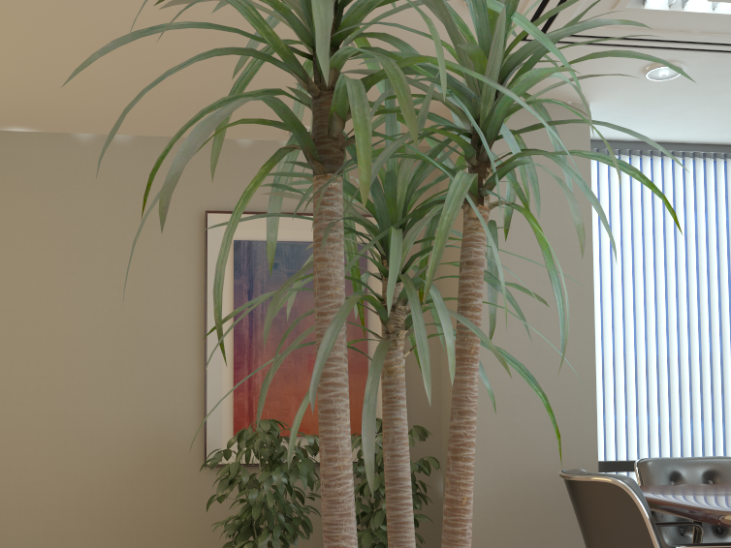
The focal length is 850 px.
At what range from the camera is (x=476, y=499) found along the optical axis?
16.2 feet

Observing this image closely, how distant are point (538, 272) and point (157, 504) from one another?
9.61 feet

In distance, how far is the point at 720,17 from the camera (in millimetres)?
4293

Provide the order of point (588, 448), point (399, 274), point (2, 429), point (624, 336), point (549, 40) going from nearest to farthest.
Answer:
1. point (549, 40)
2. point (399, 274)
3. point (588, 448)
4. point (2, 429)
5. point (624, 336)

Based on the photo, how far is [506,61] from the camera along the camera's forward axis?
1.34 m

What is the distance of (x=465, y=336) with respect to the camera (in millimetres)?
1262

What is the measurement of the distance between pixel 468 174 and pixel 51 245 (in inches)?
206

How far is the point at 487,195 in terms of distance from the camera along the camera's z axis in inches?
51.0

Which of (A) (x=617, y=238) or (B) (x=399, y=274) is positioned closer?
(B) (x=399, y=274)

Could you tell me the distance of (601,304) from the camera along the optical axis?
6046 millimetres

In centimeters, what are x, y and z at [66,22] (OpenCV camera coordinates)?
(-146, -122, 447)

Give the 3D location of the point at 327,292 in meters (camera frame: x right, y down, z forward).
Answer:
(-0.06, 0.03, 1.25)

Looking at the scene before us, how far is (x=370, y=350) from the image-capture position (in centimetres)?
594

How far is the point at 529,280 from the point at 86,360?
9.74 ft

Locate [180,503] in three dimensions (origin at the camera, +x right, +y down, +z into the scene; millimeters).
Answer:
(-1238, 1540, 5665)

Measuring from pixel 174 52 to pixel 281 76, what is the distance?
0.61 m

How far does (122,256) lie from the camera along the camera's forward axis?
19.4 ft

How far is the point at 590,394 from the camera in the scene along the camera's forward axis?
5.10 metres

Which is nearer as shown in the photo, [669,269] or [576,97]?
[576,97]

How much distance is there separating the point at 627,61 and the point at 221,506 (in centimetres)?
376

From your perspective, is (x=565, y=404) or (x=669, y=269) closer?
(x=565, y=404)

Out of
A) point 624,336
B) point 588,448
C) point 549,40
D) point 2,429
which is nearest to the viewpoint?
point 549,40

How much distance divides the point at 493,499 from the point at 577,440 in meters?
0.63
